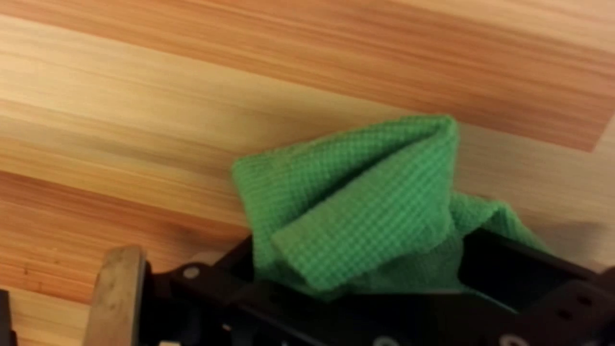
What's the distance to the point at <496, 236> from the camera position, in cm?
11.4

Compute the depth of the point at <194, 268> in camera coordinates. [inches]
4.0

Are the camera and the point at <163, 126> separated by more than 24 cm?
No.

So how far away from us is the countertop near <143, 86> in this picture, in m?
0.118

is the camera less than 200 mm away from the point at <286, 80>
Yes.

